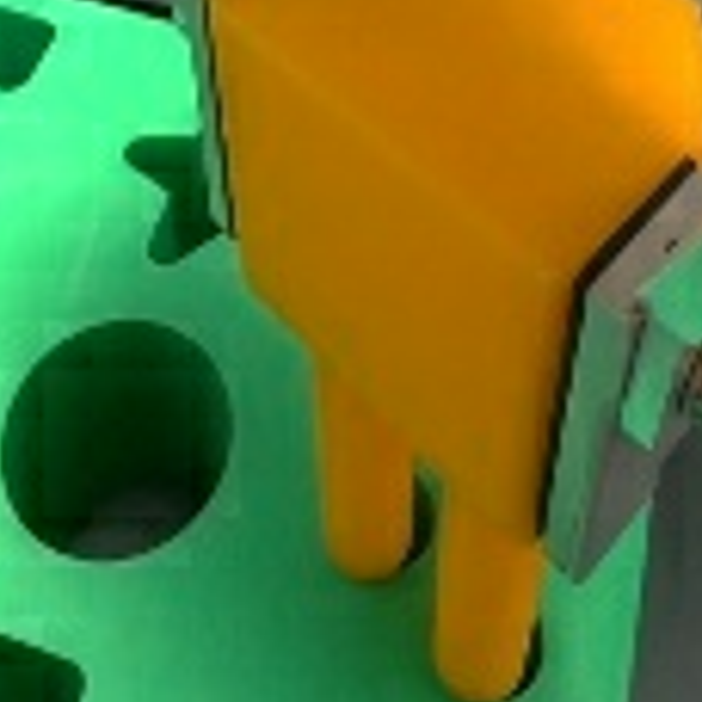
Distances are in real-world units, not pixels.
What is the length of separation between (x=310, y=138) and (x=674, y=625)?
171mm

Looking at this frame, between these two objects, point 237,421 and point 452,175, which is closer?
point 452,175

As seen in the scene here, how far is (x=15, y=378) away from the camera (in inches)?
8.97

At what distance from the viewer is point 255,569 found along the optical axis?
20.3cm

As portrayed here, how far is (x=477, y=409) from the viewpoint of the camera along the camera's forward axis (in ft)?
0.43

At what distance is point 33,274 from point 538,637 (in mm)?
140

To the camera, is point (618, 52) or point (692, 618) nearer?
point (618, 52)

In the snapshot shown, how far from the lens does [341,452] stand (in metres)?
0.18

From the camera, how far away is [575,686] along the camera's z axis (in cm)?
19.1

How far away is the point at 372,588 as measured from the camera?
0.20m

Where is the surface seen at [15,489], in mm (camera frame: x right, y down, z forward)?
(-78, 25, 225)

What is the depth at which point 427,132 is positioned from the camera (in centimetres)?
12.2

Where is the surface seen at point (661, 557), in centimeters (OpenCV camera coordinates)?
(8.8, 4.4, 26.5)

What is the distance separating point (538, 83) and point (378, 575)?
9.9 centimetres

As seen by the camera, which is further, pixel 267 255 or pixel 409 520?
pixel 409 520

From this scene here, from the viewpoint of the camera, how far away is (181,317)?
23.8 centimetres

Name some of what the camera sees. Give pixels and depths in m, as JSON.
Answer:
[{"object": "round cutout", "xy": [113, 427], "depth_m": 0.256}]
